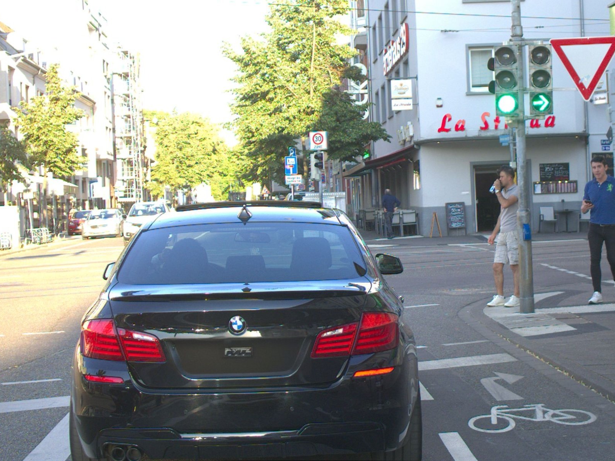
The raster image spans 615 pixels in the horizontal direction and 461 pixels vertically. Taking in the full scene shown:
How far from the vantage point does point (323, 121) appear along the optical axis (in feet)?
155

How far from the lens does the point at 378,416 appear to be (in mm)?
6083

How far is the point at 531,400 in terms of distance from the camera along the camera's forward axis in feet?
30.7

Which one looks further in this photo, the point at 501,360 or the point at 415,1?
the point at 415,1

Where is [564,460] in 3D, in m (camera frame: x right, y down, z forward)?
(1.44, 1.28, 7.40)

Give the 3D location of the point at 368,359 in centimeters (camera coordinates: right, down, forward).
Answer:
(28, 60, 620)

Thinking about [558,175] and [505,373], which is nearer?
[505,373]

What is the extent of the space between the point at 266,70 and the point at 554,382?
38.4 meters

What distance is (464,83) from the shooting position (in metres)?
44.3

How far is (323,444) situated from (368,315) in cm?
63

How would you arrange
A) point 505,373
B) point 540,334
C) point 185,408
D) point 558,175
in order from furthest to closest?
1. point 558,175
2. point 540,334
3. point 505,373
4. point 185,408

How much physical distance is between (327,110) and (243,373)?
139ft

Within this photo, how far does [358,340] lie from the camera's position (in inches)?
243

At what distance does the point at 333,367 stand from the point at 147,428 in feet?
2.97

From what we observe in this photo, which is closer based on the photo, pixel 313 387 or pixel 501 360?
pixel 313 387

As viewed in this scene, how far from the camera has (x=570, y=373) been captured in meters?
10.6

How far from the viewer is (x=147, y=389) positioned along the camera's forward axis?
6.16 meters

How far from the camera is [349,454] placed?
6112 millimetres

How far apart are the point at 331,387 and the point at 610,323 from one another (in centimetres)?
850

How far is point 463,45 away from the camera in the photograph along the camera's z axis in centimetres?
4423

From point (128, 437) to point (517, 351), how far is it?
6.79m

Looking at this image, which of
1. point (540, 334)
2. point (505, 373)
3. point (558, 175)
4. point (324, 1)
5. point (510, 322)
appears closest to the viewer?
point (505, 373)

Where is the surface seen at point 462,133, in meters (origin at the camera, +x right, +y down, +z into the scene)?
(5.20, -3.22, 44.30)
